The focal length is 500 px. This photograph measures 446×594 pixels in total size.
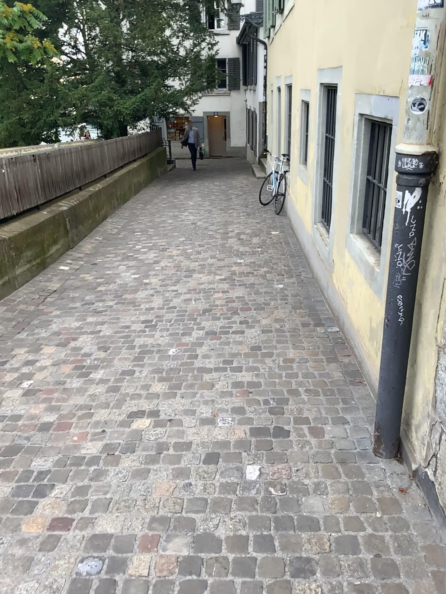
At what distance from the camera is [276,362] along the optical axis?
3264 millimetres

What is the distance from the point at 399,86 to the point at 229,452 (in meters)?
1.90

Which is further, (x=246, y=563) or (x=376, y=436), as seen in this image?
(x=376, y=436)

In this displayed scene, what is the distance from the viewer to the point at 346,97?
345cm

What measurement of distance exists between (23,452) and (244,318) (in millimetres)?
2039

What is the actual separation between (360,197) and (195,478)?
2129mm

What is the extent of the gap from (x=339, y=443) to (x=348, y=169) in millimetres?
2000

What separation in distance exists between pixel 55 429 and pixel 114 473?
21.4 inches

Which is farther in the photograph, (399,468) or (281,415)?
(281,415)

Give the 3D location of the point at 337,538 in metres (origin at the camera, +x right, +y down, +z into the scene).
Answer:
(0.43, 0.93, 1.86)

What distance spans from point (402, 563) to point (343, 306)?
79.0 inches

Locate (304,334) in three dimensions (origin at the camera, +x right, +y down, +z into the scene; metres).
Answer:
(0.61, 0.32, 3.65)

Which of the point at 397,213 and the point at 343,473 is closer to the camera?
the point at 397,213

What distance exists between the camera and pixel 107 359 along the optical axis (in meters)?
3.43

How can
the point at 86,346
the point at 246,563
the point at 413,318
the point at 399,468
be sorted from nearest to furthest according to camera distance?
the point at 246,563, the point at 413,318, the point at 399,468, the point at 86,346

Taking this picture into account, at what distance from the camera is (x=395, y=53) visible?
7.97 feet

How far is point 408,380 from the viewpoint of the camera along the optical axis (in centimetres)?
218

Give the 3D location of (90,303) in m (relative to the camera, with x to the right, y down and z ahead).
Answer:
(-1.21, 0.12, 4.54)

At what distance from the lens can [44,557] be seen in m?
1.85

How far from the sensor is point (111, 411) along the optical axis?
2797mm

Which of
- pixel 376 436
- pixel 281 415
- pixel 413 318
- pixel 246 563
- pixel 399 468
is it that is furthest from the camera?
pixel 281 415

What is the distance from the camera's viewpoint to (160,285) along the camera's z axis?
498cm

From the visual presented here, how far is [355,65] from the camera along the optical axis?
10.0 ft
